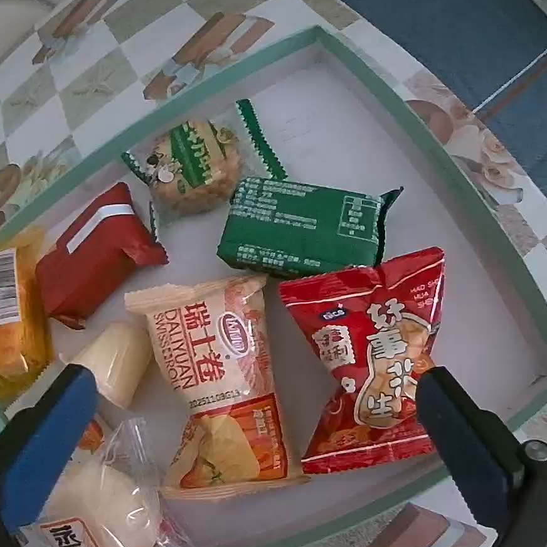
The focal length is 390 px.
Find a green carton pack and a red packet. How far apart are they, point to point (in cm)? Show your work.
Green carton pack: at (282, 227), depth ≈ 17.1 cm
Red packet: at (369, 323), depth ≈ 14.3 cm
Gap across the image ≈ 5.0 cm
Depth gap = 17.1 - 14.3 = 2.8 cm
Total distance = √(gap across the image² + depth gap²) = √(5.0² + 2.8²) = 5.7 cm
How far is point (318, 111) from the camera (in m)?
0.212
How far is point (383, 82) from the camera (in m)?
0.177
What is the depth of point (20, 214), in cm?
21.7
